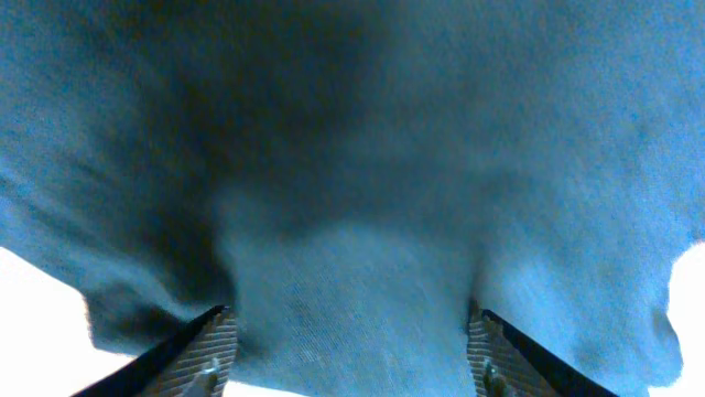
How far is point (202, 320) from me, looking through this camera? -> About 80 millimeters.
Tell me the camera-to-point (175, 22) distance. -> About 75 millimeters from the camera.
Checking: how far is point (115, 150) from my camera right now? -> Close to 87 millimeters.
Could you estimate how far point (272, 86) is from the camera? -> About 81 millimeters from the camera.
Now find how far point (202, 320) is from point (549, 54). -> My estimate is 97 millimeters.
